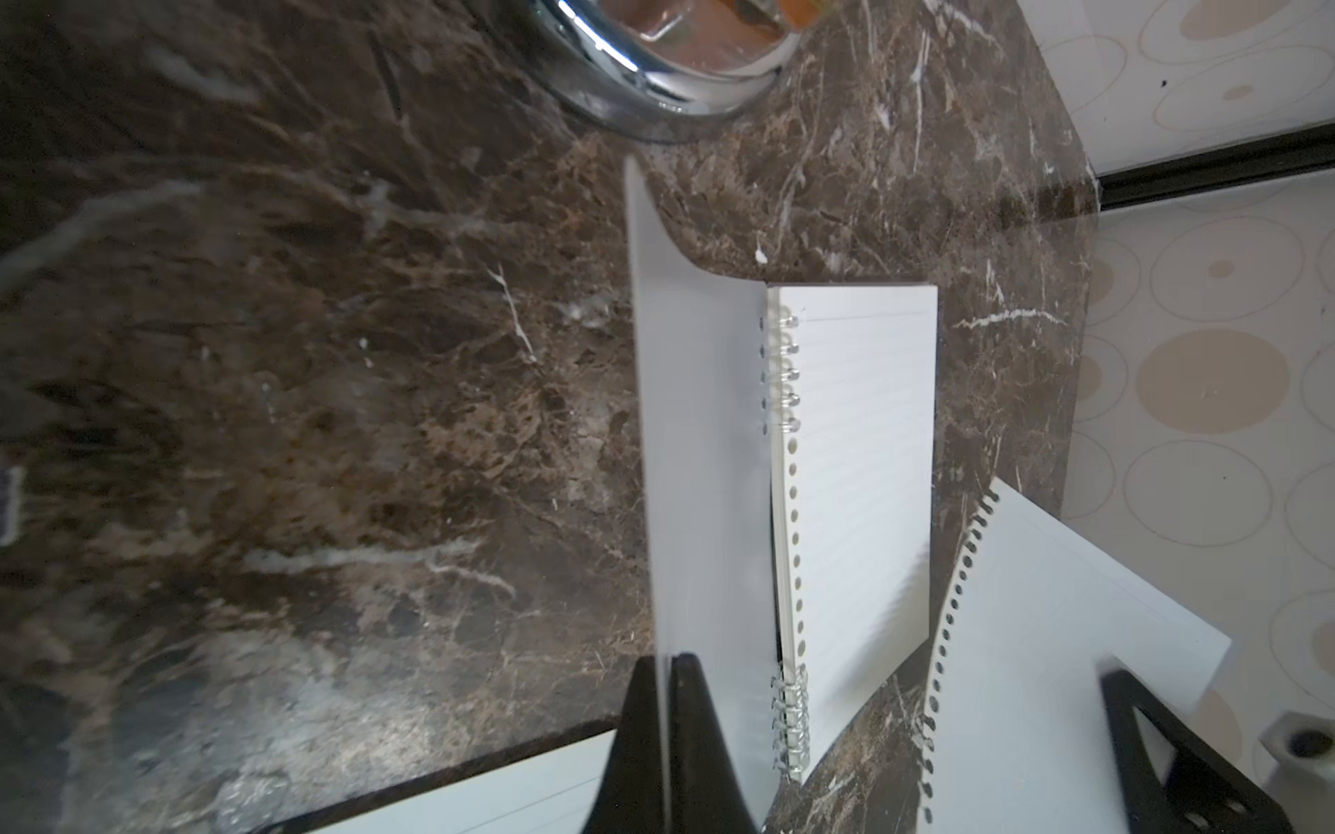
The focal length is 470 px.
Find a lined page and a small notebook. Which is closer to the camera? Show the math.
Lined page: pixel (855, 513), depth ≈ 22.5 cm
Small notebook: pixel (786, 377), depth ≈ 18.6 cm
Depths: 18.6 < 22.5
Closer to the camera: small notebook
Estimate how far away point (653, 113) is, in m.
0.135
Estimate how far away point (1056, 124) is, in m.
0.401
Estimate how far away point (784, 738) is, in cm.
20.6
